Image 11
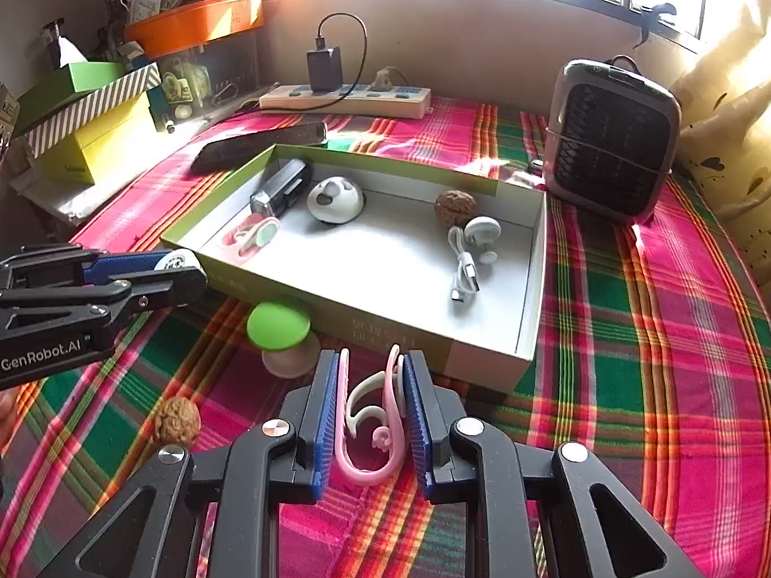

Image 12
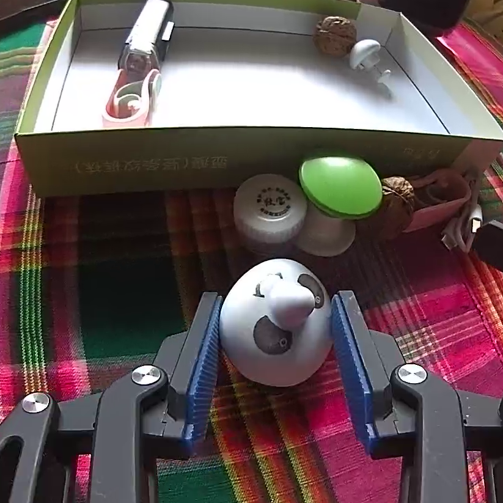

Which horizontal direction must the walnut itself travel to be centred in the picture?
left
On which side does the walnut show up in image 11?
left
